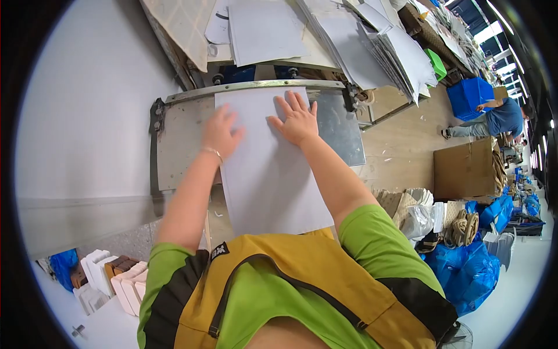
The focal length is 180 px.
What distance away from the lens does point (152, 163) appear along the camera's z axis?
442 millimetres

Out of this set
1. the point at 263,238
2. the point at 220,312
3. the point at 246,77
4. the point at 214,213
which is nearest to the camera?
the point at 220,312

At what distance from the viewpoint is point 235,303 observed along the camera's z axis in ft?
0.554

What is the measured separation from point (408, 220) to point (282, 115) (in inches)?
46.51

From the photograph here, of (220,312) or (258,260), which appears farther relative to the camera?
(258,260)

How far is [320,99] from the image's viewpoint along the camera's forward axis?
19.89 inches

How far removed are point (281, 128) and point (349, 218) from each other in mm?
277

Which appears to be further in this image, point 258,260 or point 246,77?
point 246,77

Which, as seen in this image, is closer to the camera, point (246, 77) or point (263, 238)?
point (263, 238)

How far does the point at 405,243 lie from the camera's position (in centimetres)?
19.7

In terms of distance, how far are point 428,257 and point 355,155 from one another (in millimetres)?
1529

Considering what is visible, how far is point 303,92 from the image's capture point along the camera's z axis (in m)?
0.490

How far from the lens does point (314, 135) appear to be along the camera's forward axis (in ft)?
1.332

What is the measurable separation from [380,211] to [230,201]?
342 mm

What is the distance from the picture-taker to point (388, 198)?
1.280 meters

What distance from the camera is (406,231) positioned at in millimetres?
1008

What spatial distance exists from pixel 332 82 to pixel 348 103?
8.4 centimetres

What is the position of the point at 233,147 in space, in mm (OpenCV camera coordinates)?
(-130, -57, 417)

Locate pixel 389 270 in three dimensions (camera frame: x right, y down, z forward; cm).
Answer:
(12.9, 12.6, 17.3)

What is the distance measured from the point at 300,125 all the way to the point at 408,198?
1131mm

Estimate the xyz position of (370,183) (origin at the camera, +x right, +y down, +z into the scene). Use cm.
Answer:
(70.3, 10.4, 139.2)

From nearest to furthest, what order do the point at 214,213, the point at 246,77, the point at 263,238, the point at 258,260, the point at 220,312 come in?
the point at 220,312, the point at 258,260, the point at 263,238, the point at 246,77, the point at 214,213

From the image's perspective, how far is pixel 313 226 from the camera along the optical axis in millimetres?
449
